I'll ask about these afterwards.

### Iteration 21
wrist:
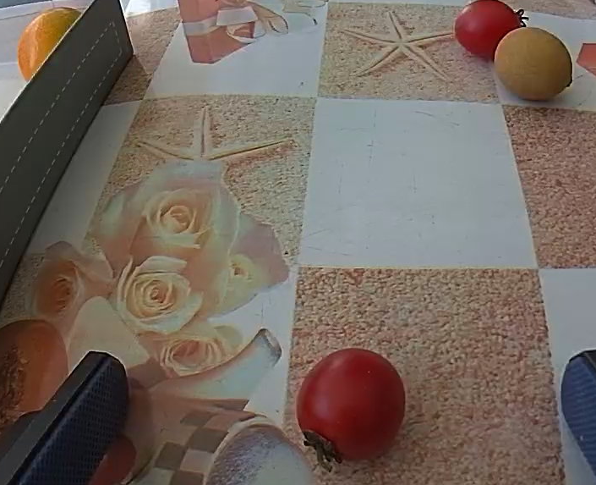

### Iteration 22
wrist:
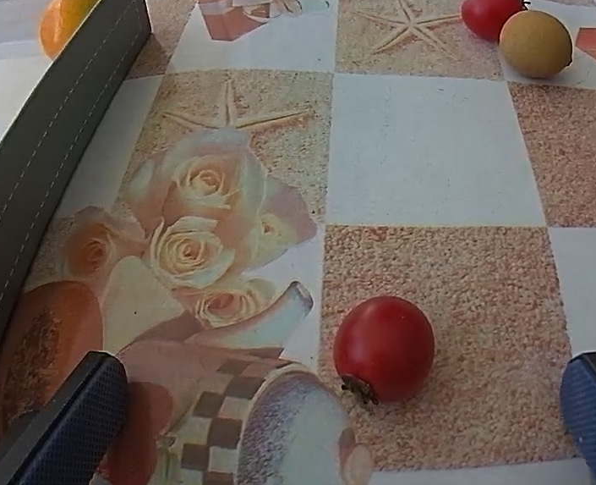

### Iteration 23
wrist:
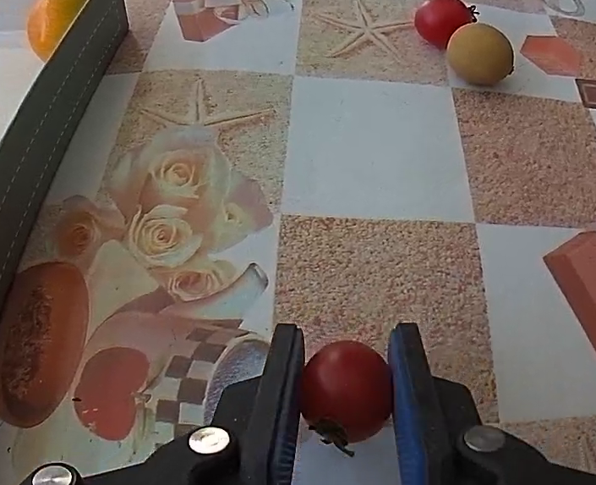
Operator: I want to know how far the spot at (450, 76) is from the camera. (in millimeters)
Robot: 199 mm or so.
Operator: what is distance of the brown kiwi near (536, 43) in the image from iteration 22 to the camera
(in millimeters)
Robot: Around 157 mm.
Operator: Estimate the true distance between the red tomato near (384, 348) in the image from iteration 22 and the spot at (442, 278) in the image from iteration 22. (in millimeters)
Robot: The distance is about 36 mm.
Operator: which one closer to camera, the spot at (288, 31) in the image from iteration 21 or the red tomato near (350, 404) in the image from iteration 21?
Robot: the red tomato near (350, 404) in the image from iteration 21
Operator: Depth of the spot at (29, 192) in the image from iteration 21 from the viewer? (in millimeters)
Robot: Its depth is about 141 mm.
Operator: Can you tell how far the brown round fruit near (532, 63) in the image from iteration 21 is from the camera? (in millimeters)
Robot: Close to 148 mm.
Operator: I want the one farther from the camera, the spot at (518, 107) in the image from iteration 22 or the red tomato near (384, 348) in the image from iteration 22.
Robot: The spot at (518, 107) in the image from iteration 22 lies farther out.
